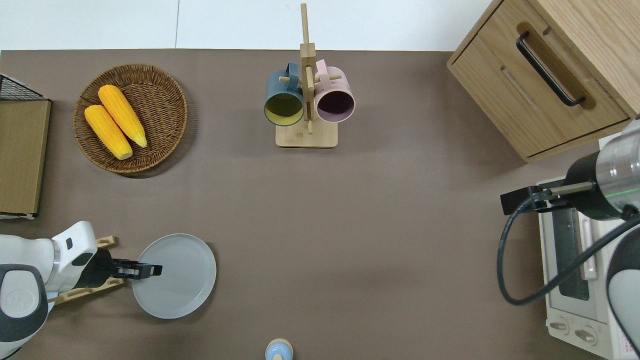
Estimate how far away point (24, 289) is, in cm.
48.8
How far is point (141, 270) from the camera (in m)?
0.672
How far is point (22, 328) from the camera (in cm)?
46.9
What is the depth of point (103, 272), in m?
0.631
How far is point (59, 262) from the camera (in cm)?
56.4
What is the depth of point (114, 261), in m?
0.693
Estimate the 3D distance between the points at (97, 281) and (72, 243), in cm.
9.3
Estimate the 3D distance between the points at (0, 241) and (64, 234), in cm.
8.7
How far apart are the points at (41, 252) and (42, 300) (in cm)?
8.8
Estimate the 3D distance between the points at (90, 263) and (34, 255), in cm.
8.7
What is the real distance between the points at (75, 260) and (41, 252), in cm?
4.8
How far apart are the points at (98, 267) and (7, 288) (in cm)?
15.3
